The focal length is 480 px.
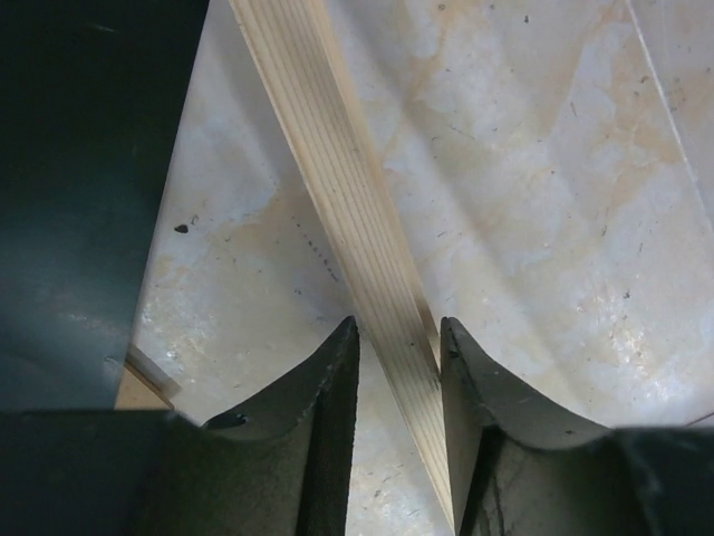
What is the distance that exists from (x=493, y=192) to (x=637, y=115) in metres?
0.051

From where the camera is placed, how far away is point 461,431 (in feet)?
0.315

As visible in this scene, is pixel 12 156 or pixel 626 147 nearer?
pixel 12 156

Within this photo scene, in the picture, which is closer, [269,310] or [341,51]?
[341,51]

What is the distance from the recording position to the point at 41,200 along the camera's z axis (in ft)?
0.409

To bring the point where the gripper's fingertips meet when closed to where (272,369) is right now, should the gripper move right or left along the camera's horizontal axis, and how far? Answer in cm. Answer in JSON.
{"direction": "left", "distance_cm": 4.0}

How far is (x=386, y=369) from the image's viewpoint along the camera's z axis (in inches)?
6.27

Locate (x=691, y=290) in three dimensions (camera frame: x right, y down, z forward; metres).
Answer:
(0.125, 0.009, 0.169)

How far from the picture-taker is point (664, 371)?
18.1cm

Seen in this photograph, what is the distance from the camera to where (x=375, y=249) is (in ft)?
0.470

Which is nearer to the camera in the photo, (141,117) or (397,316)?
(141,117)

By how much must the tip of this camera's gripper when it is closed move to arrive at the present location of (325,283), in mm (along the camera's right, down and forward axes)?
(-23, -15, -1)

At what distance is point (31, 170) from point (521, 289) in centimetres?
14.1

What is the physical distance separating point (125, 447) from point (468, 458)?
0.068 meters

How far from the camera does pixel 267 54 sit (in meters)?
0.119

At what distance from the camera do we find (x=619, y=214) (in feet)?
0.501

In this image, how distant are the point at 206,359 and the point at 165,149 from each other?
0.207ft

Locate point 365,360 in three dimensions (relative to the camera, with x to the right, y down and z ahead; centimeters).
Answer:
(0.3, 3.0, 16.0)

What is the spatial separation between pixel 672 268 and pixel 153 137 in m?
0.172

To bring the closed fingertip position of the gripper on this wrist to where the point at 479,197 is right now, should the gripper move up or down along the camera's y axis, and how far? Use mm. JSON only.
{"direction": "up", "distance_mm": 41}

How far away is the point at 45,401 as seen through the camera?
14.4 centimetres

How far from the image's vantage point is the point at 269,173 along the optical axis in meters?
0.133

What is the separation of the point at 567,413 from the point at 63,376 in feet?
0.442

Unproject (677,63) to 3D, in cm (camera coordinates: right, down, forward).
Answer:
(9.7, -6.2, 13.6)

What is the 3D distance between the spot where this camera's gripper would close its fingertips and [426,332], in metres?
0.011
